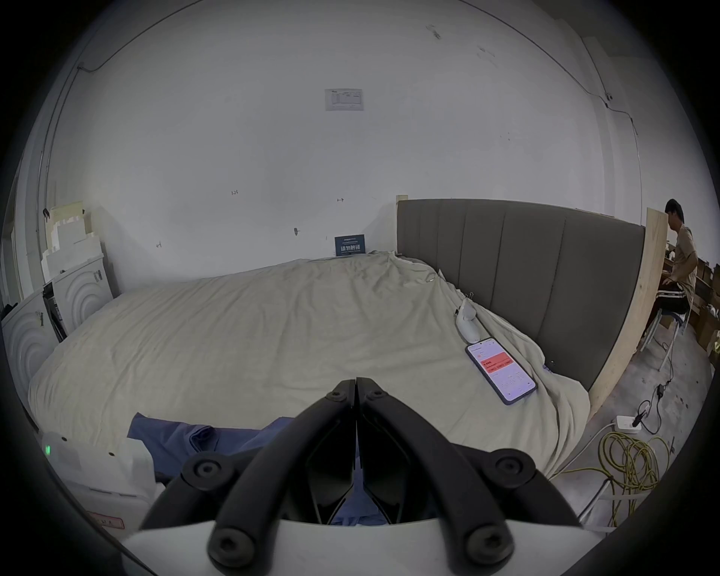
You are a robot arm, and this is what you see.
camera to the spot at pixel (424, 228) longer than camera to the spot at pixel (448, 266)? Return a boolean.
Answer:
true
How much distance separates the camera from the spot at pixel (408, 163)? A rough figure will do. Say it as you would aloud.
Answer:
one thousand one hundred twenty-eight millimetres
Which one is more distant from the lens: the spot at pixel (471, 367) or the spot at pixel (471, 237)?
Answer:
the spot at pixel (471, 237)
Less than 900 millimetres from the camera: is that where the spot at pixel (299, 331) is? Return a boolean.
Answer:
true
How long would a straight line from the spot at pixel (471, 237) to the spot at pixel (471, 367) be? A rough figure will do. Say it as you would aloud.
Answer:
three hundred fifty-five millimetres
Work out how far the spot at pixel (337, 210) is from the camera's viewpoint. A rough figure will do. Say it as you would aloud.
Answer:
one thousand one hundred sixty-one millimetres
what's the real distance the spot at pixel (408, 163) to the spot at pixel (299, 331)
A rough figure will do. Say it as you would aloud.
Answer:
one thousand one hundred forty-seven millimetres
